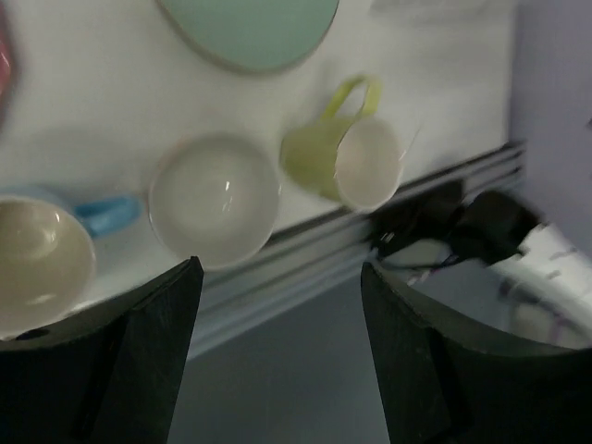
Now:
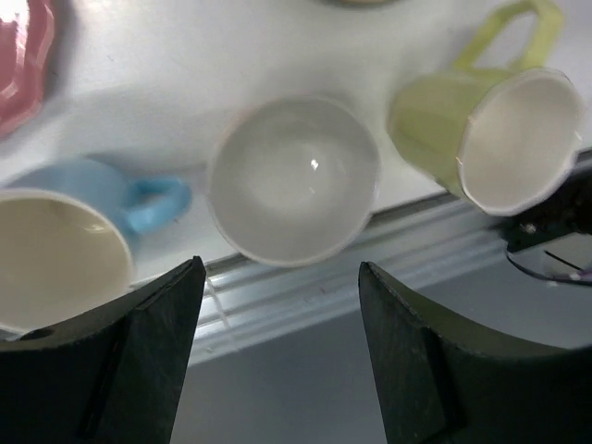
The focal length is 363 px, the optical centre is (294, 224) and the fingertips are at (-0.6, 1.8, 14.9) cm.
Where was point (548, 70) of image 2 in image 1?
[378, 118]
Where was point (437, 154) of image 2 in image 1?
[319, 174]
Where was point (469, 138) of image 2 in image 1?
[339, 160]
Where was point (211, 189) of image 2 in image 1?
[151, 209]
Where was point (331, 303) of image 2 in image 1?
[241, 318]
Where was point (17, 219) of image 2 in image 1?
out of view
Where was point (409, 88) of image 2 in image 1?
[293, 132]
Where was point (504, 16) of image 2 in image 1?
[349, 86]
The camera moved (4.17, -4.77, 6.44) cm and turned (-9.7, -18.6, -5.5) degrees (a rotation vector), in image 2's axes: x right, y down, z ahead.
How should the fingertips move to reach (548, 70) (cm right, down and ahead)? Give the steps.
Same point in image 1: (378, 118)
Lens distortion: small
With the camera's turn undone = (378, 118) rotated by (9.7, 18.6, 5.5) degrees = (546, 41)
Disparity in y = 41 - 70 = -29 px
Pixels from centre = 41 - 224 = -183 px
Depth = (focal length * move down - pixels from centre * move ahead) / disparity = (363 * (-4.77) - (-183) * 6.44) / (-29) = (-1731.51 - (-1178.52)) / (-29) = -552.99 / (-29) = 19.1 cm
Right of the camera ≈ 13.6 cm
Down from the camera ≈ -8.2 cm
From the fingertips = (right, down, depth) - fingertips = (13.6, -8.2, 19.1) - (-0.6, 1.8, 14.9) = (14.2, -10.0, 4.2) cm
Between the fingers? no
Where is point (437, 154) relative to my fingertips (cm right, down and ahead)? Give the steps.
Same point in image 1: (319, 174)
Lens distortion: small
With the camera's turn undone = (319, 174) rotated by (9.7, 18.6, 5.5) degrees = (457, 111)
Disparity in y = 111 - 154 = -43 px
Pixels from centre = 111 - 224 = -113 px
Depth = (focal length * move down - pixels from centre * move ahead) / disparity = (363 * (-4.77) - (-113) * 6.44) / (-43) = (-1731.51 - (-727.72)) / (-43) = -1003.79 / (-43) = 23.3 cm
Right of the camera = (x - centre x) * depth / focal length = (437 - 294) * 23.3 / 363 = 9.2 cm
Down from the camera = (y - centre y) * depth / focal length = (154 - 224) * 23.3 / 363 = -4.5 cm
From the fingertips = (right, down, depth) - fingertips = (9.2, -4.5, 23.3) - (-0.6, 1.8, 14.9) = (9.8, -6.3, 8.4) cm
Between the fingers? no
